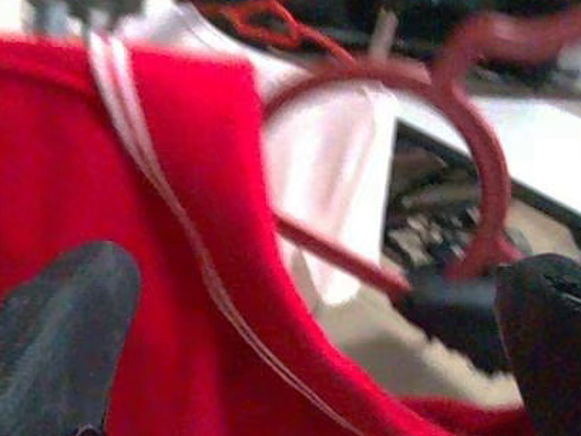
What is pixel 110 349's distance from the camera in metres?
0.086

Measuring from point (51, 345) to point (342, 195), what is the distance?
26.42 inches

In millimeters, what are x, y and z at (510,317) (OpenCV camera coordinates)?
(36, 16, 96)

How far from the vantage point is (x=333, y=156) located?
0.721m

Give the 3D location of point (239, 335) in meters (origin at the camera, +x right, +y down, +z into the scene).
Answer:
(-0.015, 0.035, 0.172)

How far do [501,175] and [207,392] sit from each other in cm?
10.8

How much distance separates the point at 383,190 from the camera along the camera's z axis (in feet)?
2.417

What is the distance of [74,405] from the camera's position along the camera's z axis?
0.071 m

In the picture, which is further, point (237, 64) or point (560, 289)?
point (237, 64)

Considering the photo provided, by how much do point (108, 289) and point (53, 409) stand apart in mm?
24

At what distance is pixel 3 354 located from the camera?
0.207 feet

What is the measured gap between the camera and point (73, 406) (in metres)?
0.070

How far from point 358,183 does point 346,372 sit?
572 millimetres

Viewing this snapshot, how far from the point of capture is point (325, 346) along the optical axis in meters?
0.156

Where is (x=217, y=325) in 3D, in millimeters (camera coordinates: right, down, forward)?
(-22, 33, 173)

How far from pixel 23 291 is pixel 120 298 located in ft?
0.058

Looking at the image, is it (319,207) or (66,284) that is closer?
(66,284)

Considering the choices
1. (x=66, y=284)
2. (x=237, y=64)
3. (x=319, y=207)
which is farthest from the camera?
(x=319, y=207)

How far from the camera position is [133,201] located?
0.154 m

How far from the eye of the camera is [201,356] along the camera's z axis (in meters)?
0.175

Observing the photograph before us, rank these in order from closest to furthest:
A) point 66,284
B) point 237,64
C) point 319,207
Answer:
point 66,284 < point 237,64 < point 319,207

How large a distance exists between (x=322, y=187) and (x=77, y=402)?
673 mm
